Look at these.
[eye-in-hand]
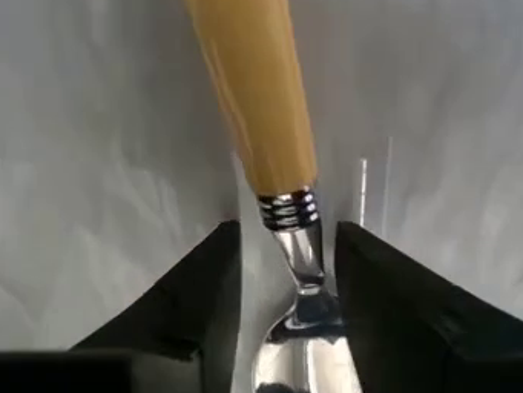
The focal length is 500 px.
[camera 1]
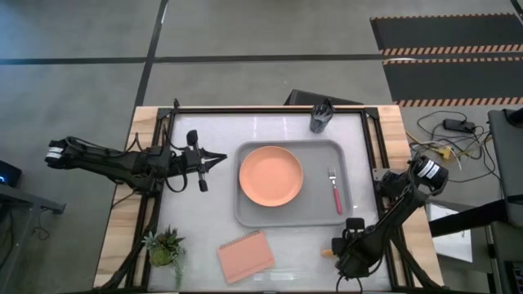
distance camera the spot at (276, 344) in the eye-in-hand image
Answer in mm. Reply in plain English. Seen from the camera, the spot at (276, 344) in the eye-in-hand image lies at a depth of 130 mm.
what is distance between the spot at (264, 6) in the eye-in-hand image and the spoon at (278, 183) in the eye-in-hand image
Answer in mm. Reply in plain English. The direct distance between the spot at (264, 6) in the eye-in-hand image and the spoon at (278, 183) in the eye-in-hand image works out to 33 mm.
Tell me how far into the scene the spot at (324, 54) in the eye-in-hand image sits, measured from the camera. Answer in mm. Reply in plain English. The camera sees the spot at (324, 54) in the eye-in-hand image at a depth of 98 mm.
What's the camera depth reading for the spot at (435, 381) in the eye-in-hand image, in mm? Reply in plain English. The spot at (435, 381) in the eye-in-hand image is at a depth of 63 mm.
